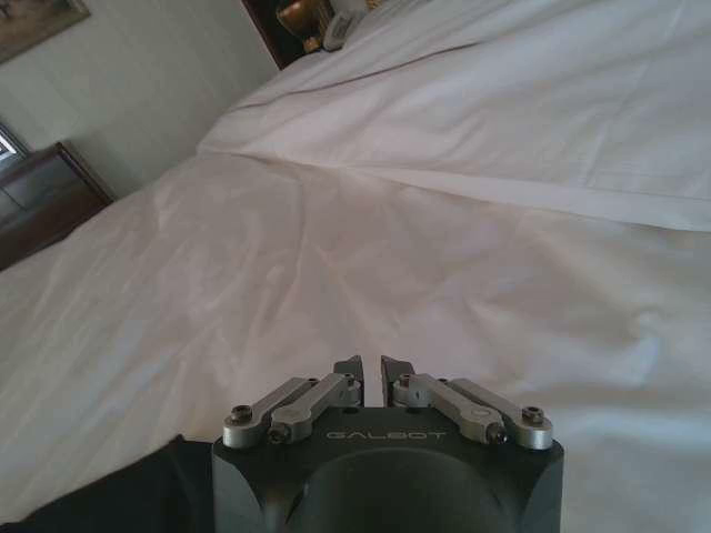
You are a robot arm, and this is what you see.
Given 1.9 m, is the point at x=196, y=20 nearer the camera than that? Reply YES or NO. NO
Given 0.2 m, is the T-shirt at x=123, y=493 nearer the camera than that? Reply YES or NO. NO
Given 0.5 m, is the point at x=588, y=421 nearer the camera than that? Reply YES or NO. YES
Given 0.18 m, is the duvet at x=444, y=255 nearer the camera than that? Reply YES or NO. NO
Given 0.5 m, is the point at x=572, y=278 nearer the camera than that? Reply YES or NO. YES
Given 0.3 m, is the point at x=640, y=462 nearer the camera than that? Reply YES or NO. YES
